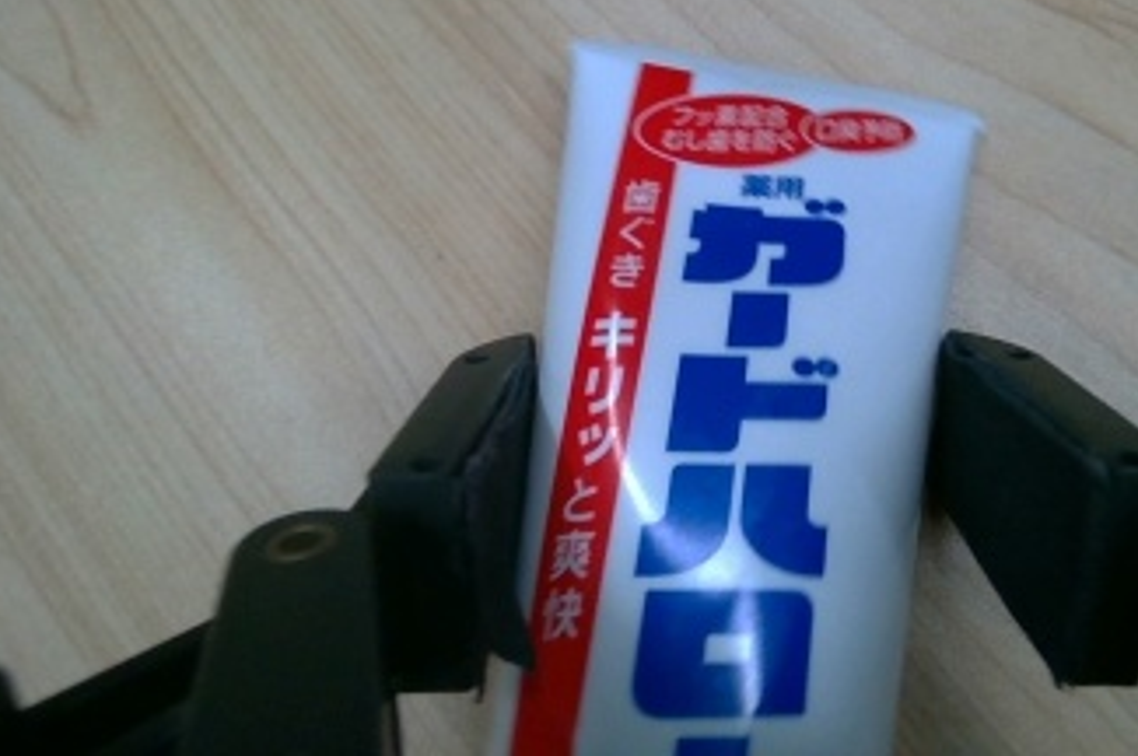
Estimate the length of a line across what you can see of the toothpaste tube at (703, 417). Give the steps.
Actual size: about 4.3 cm
Edges: (543, 398), (922, 444)
Apparent size = sqrt((922 - 543)^2 + (444 - 398)^2) = 382 px
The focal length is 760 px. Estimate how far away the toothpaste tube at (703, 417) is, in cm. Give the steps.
Distance from the camera = focal length * actual size / apparent size = 760 * 4.3 / 382 = 8.6 cm
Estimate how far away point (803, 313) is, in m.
0.085
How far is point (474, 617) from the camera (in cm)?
6.9
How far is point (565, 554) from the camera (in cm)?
7.9
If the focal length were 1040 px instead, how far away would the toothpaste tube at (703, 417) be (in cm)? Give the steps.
Distance from the camera = focal length * actual size / apparent size = 1040 * 4.3 / 382 = 11.7 cm
